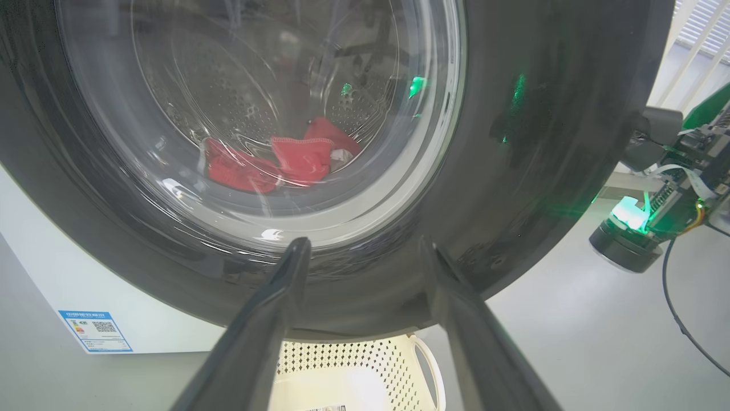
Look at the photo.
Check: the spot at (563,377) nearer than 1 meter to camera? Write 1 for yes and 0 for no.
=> 1
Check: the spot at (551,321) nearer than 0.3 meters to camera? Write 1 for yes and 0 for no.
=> 0
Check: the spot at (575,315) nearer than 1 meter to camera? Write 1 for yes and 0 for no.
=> 1
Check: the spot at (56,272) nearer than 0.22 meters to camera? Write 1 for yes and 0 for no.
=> 0
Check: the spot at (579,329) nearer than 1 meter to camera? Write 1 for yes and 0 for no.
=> 1
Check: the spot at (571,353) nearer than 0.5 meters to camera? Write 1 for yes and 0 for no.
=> 0
